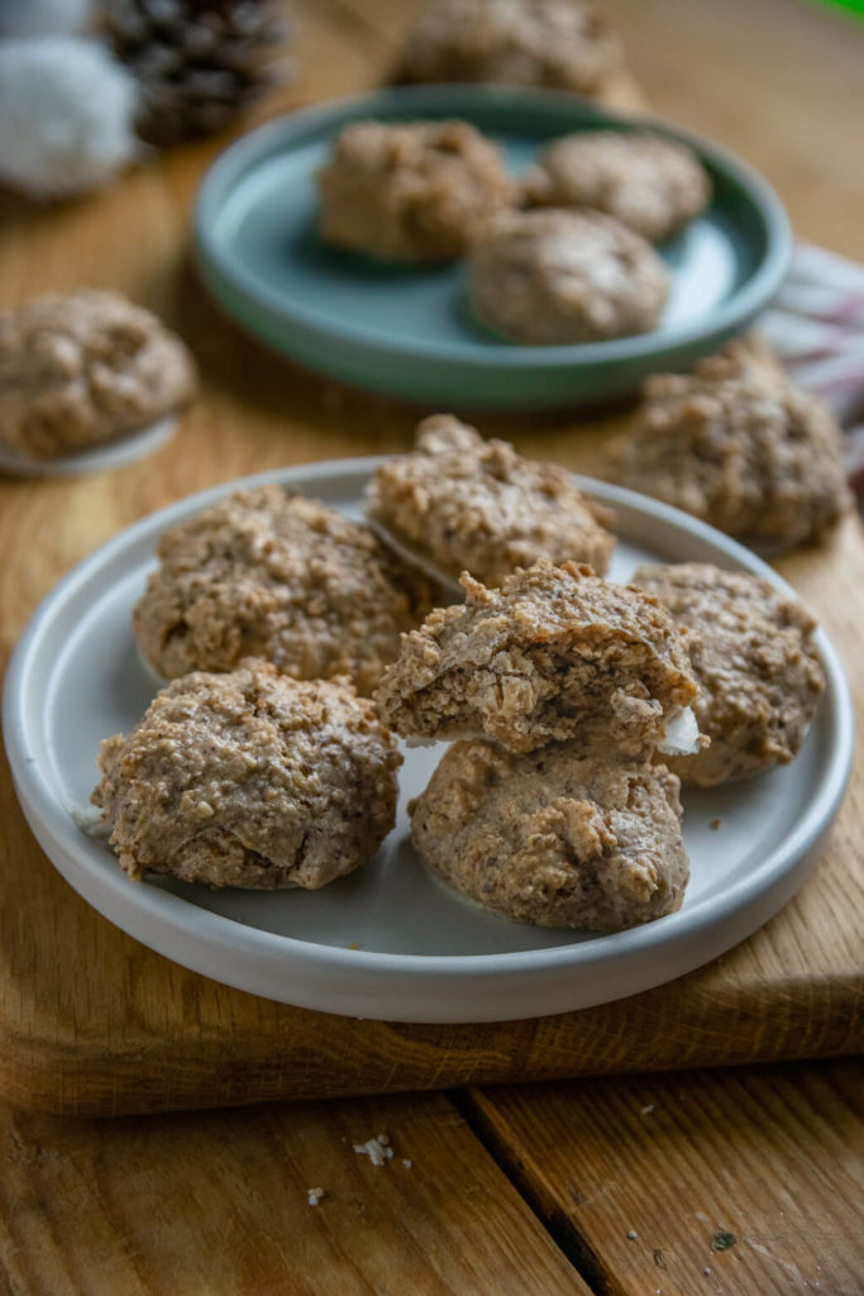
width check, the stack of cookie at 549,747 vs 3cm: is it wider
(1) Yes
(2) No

(1) Yes

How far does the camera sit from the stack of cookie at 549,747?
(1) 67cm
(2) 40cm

(2) 40cm

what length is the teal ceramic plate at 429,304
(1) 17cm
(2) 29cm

(1) 17cm

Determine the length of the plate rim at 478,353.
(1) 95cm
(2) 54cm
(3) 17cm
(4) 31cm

(3) 17cm

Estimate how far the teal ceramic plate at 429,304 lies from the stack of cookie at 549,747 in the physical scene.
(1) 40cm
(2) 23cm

(2) 23cm

